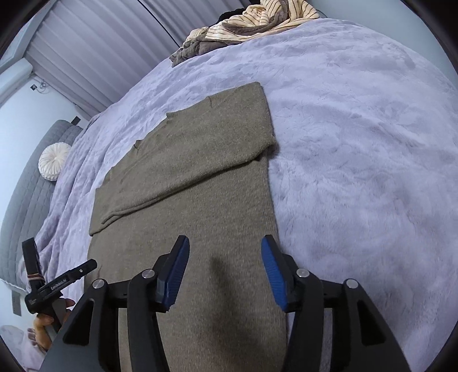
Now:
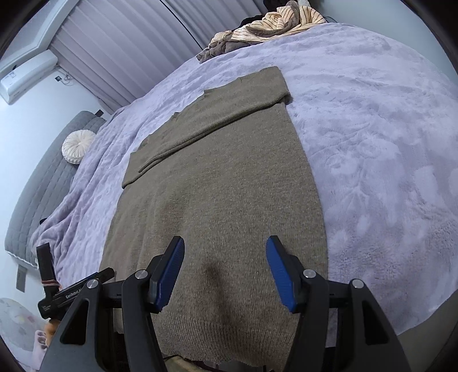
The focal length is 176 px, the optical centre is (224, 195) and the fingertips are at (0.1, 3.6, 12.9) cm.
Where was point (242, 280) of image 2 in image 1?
out of view
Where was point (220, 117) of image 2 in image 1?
[177, 175]
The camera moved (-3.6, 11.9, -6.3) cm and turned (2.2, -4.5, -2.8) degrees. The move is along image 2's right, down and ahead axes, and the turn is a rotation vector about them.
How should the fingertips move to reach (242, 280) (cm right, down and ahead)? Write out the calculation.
Same point in image 1: out of view, so can't triangulate
Estimated depth ≈ 12.4 cm
Right of the camera ≈ 1.4 cm
Down from the camera ≈ 6.5 cm
Offset = (right, down, depth) - fingertips = (1.4, 6.5, 12.4) - (0.1, 3.6, 12.9) = (1.3, 2.9, -0.5) cm
Between the fingers? no
